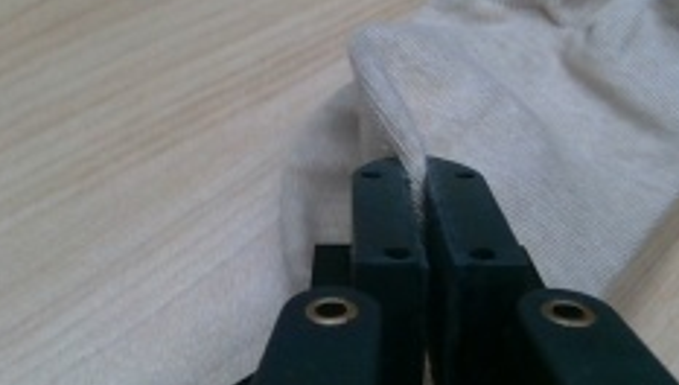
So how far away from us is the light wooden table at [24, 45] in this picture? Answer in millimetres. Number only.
192
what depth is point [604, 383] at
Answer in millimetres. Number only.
60
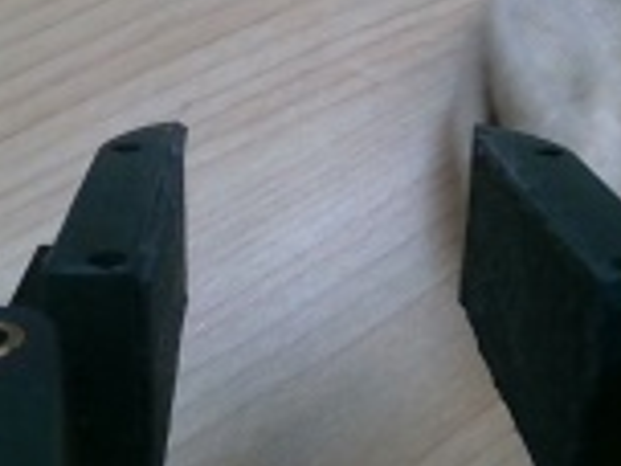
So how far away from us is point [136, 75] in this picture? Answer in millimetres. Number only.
168
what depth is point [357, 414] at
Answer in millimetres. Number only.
138
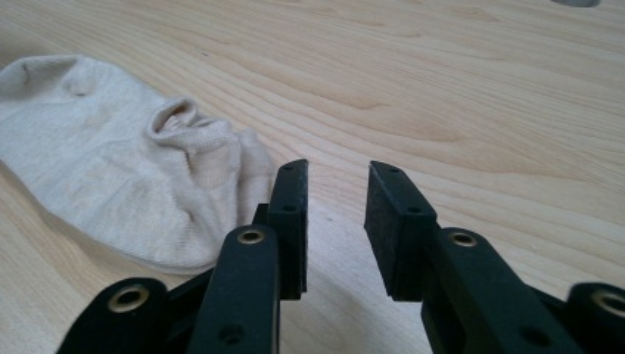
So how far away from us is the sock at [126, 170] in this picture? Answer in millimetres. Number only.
152
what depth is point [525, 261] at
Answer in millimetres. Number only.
133
